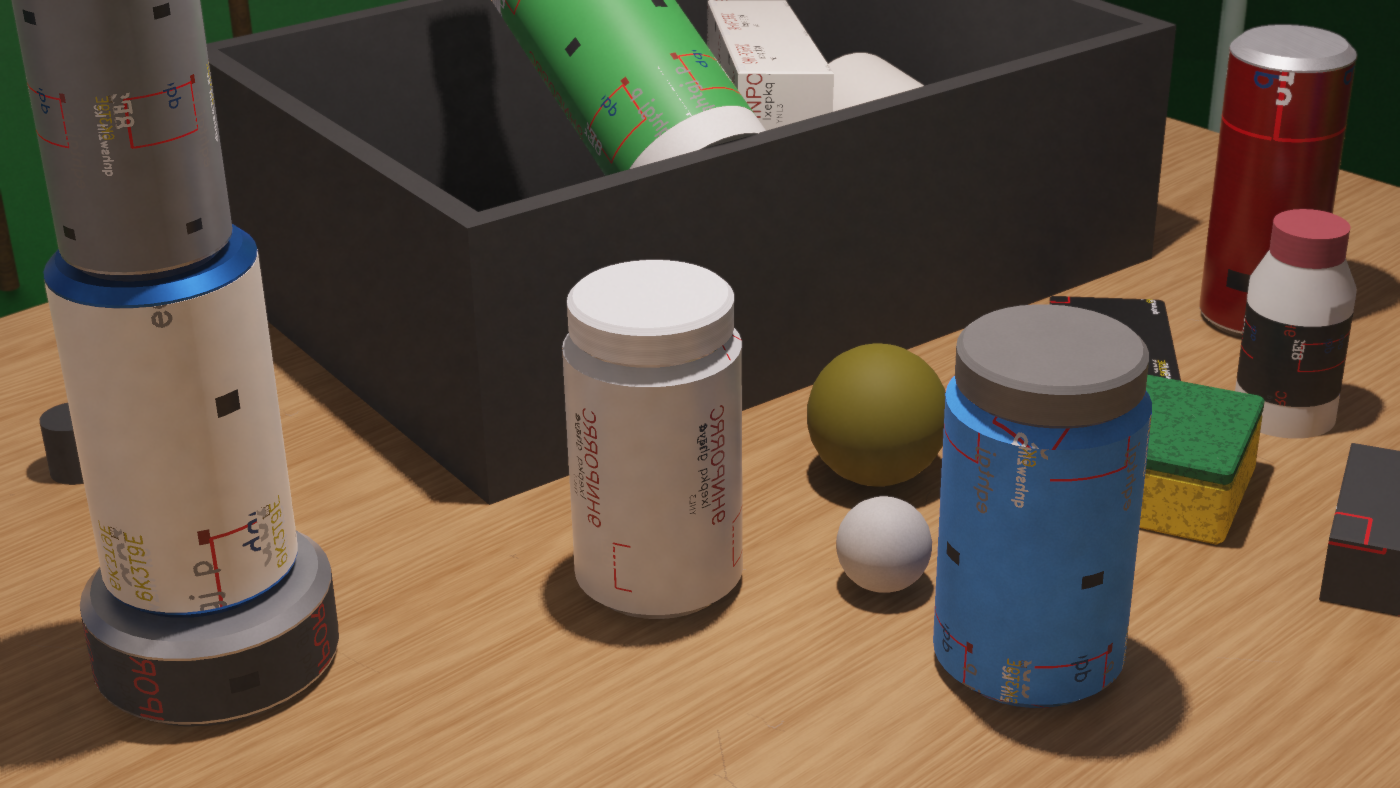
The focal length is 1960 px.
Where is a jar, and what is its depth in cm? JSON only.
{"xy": [1040, 503], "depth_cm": 61.6}
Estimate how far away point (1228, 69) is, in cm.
85.7
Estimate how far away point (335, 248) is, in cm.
83.2
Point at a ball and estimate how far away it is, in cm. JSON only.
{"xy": [884, 544], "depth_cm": 70.1}
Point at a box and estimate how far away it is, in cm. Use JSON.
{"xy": [770, 60], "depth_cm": 87.9}
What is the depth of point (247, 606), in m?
0.659
